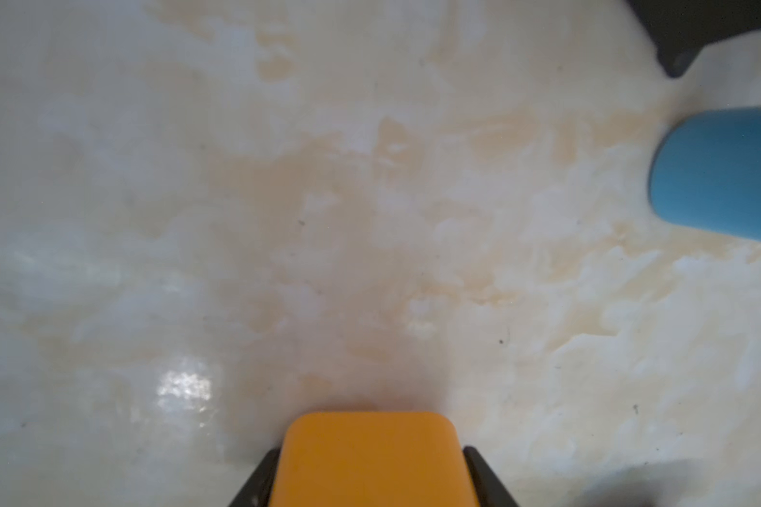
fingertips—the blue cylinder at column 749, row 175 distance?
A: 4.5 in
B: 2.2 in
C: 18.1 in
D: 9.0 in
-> A
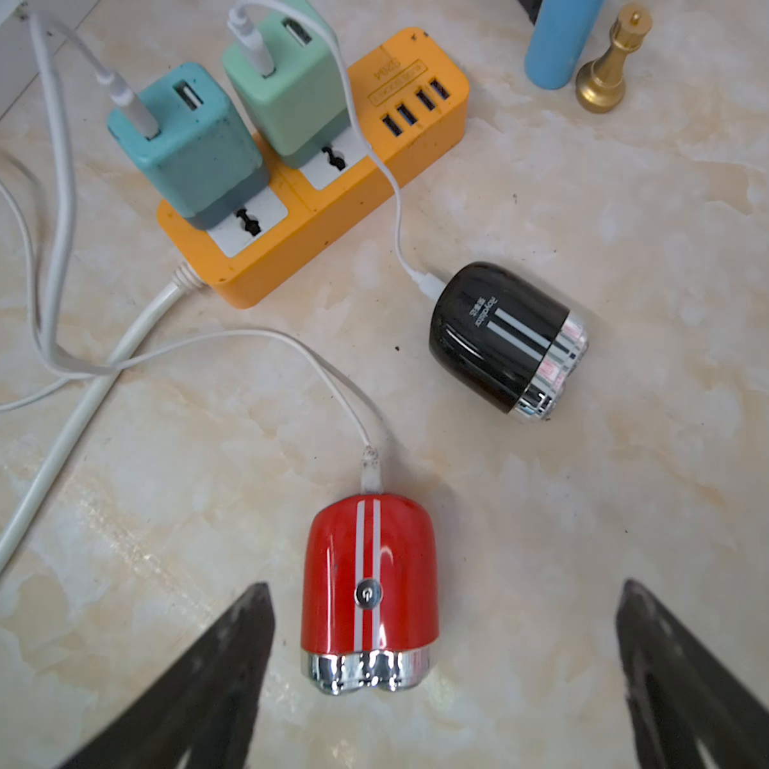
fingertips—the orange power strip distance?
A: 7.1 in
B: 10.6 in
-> A
